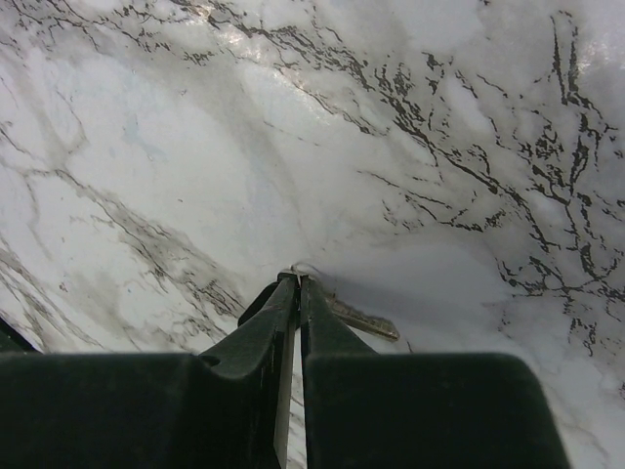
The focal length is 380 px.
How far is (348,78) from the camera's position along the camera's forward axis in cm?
11.2

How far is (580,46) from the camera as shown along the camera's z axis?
8.8cm

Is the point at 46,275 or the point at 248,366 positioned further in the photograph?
the point at 46,275

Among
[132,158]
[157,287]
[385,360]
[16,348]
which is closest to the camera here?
[385,360]

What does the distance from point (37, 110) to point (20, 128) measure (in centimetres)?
2.1

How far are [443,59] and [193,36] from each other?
81mm

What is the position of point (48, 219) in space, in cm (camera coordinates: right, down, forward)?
(-15.0, -1.0, 21.3)

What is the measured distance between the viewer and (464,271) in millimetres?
125

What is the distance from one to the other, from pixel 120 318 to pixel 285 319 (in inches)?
6.45

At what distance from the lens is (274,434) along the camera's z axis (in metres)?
0.082

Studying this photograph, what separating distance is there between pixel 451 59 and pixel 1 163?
23.4 cm

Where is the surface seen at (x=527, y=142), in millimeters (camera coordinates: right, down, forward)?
(56, -25, 101)

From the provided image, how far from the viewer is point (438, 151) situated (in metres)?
0.111

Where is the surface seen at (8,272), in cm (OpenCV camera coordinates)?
(-21.4, 2.5, 26.4)

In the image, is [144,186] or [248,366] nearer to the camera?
[248,366]

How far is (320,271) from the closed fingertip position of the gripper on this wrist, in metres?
0.010

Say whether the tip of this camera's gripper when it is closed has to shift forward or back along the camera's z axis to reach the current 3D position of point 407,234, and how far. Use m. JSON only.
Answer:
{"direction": "back", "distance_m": 0.022}

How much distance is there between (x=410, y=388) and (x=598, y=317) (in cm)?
11.3

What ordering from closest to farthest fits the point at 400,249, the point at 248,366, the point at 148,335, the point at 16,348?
the point at 248,366, the point at 400,249, the point at 148,335, the point at 16,348

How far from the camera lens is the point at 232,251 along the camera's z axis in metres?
0.164

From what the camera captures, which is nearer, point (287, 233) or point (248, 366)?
point (248, 366)

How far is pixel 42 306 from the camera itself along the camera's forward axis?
26.6 centimetres

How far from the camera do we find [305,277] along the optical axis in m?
0.151

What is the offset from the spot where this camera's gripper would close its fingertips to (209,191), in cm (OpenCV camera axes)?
(-3.6, -3.8, 0.5)

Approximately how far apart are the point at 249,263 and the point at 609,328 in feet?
0.418

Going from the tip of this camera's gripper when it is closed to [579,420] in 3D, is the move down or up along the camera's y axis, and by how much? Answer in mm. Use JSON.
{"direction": "down", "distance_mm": 44}

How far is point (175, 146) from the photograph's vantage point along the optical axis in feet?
0.496
